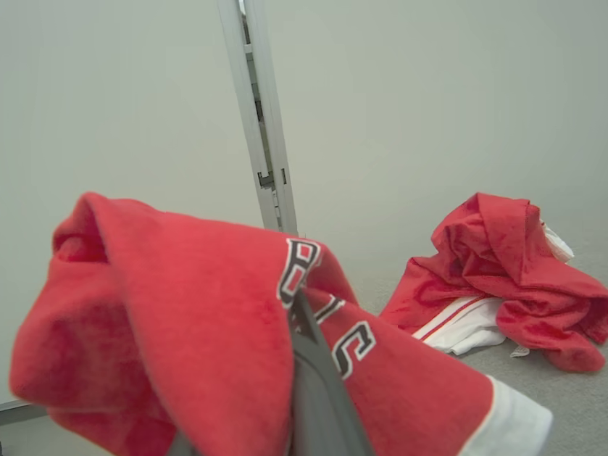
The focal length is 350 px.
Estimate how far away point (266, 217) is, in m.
0.81
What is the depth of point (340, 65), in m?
0.72
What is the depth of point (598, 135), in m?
0.83
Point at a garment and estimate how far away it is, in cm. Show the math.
Location: (495, 262)
Opposite edges: (498, 327), (528, 201)
Span in the image = sqrt((528 - 498)^2 + (327 - 201)^2) = 130 px
Actual span ≈ 11.9 cm
Depth = focal length * actual span / span in the image = 350 * 11.9 / 130 = 32.0 cm
